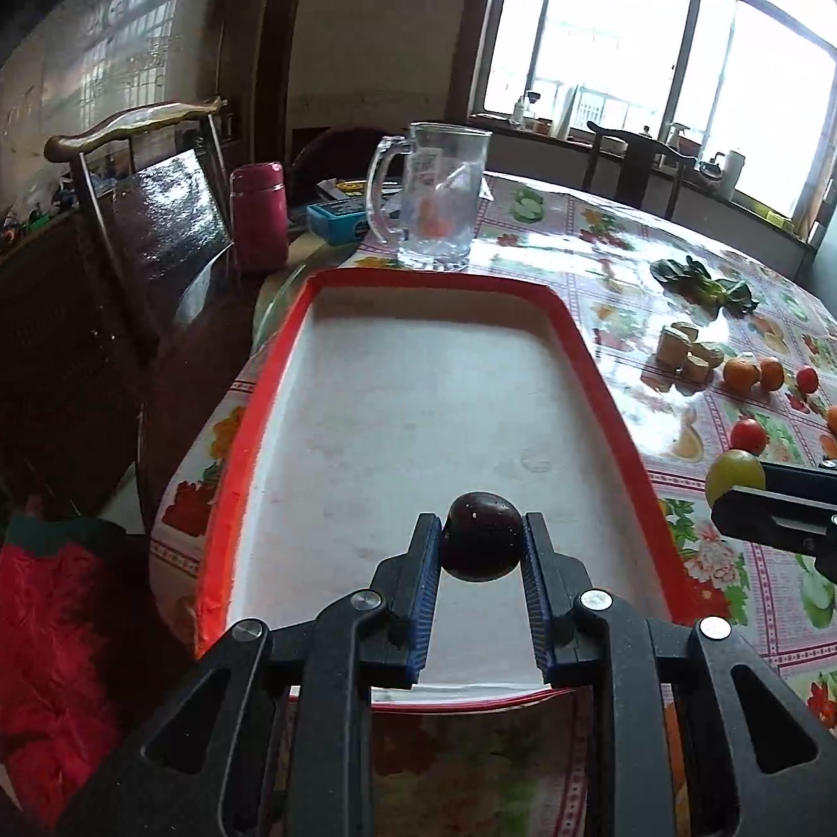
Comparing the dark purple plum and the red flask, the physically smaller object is the dark purple plum.
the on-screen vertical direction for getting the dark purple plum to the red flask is up
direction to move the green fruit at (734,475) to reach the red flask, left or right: left
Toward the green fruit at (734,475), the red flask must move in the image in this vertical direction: down.
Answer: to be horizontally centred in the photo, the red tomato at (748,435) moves left.
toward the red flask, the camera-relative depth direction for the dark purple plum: farther
